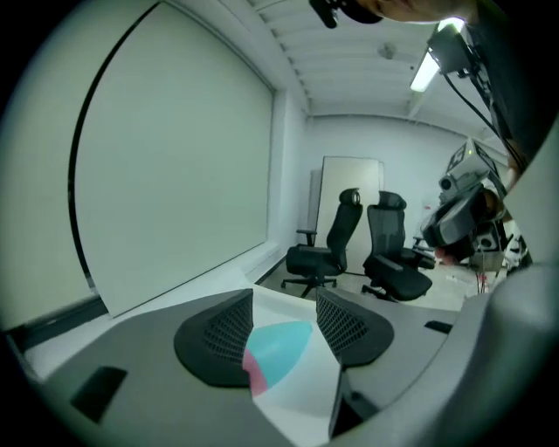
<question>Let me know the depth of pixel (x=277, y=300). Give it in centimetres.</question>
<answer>~28.5 cm</answer>
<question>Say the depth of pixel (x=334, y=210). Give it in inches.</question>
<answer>~77.8 in</answer>
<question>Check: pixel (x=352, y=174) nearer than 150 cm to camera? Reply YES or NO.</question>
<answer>NO</answer>
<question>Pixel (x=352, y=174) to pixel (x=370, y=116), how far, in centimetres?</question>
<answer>~134.1 cm</answer>
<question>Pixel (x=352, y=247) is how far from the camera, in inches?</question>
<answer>~74.9 in</answer>
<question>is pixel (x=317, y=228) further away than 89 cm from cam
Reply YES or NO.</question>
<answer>YES</answer>
